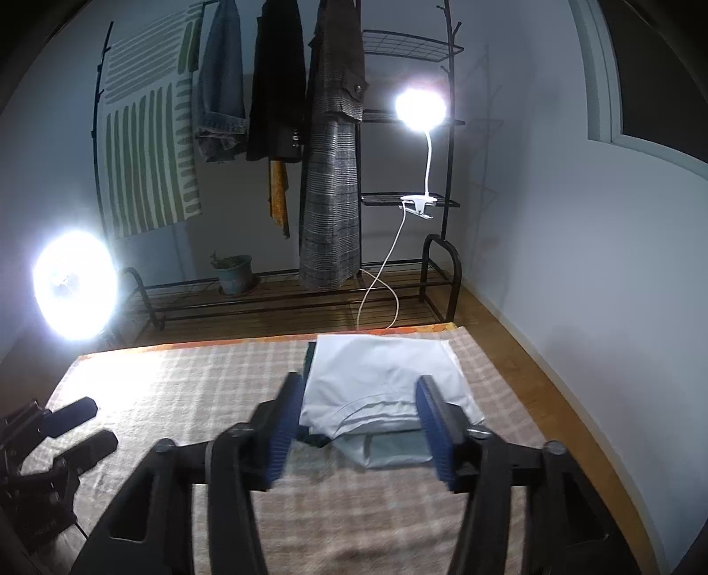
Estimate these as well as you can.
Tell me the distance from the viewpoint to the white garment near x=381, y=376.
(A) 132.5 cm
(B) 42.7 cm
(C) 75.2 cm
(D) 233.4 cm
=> (B)
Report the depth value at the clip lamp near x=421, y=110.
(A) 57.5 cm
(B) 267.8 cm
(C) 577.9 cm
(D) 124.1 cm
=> (A)
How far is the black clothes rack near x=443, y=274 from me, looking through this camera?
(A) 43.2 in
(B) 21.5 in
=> (A)
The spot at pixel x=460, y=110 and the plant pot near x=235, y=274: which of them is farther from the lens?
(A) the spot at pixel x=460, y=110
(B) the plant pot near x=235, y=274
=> (A)
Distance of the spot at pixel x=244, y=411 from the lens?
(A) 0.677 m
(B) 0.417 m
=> (B)
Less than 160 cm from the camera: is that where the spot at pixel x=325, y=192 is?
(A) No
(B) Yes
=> (B)
